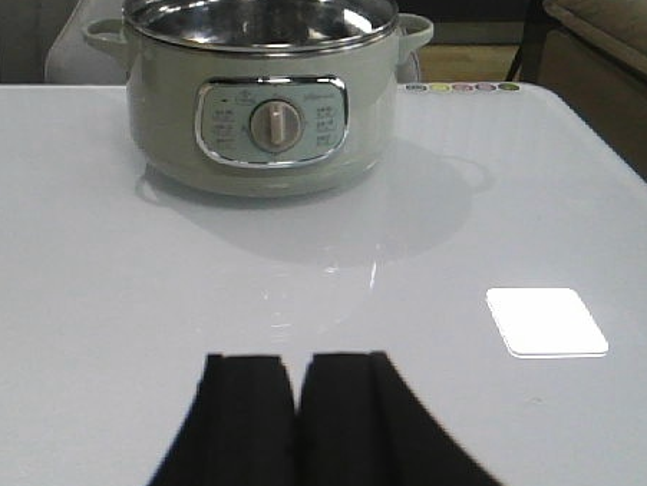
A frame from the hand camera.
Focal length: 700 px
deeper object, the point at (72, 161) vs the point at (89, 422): The point at (72, 161).
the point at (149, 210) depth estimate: 59.1 cm.
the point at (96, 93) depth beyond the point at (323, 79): 26.4 cm.
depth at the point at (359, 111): 57.2 cm.
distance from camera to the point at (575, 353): 46.4 cm.
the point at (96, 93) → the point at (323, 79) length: 37.5 cm.
